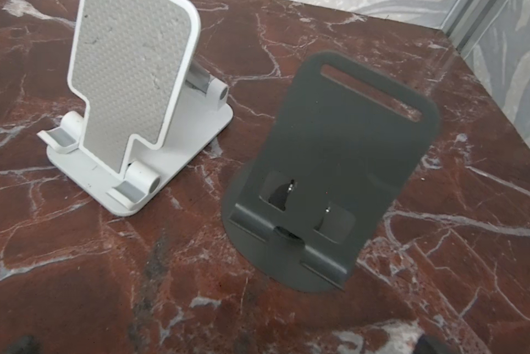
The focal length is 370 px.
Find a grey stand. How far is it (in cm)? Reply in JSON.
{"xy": [307, 202], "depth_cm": 16.8}
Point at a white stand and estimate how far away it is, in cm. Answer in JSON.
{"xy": [142, 14], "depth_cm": 16.4}
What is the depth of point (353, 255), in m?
0.17
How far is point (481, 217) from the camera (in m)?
0.25
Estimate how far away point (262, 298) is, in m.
0.18
